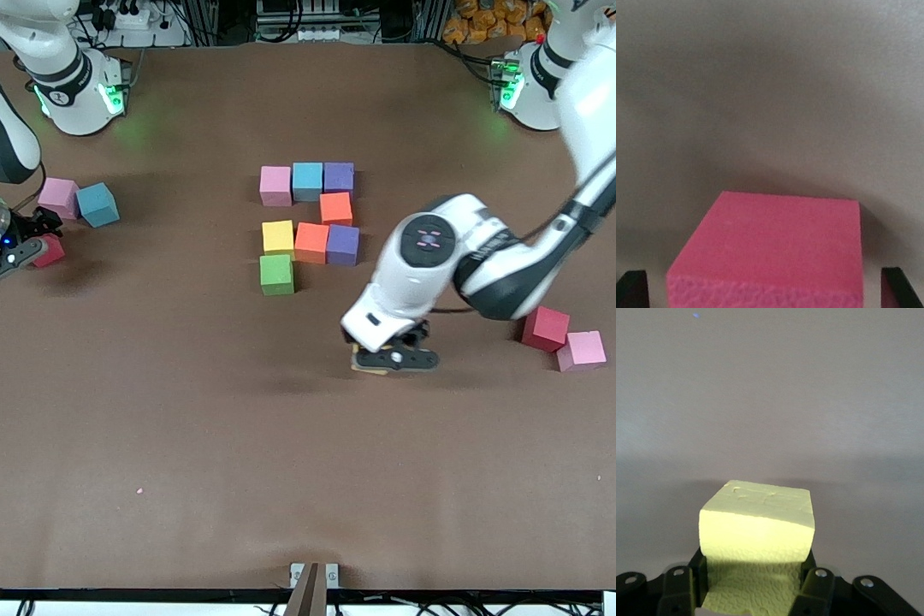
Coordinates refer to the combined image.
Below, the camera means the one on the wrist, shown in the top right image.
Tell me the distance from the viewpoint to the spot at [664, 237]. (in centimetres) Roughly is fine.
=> 19 centimetres
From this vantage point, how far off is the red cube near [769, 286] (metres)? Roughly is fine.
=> 0.11 metres
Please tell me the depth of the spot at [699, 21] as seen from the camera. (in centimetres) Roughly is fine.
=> 15 centimetres
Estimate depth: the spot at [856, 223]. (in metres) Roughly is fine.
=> 0.15 metres
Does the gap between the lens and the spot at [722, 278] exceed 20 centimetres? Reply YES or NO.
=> NO
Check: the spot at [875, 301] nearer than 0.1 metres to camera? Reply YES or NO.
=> NO
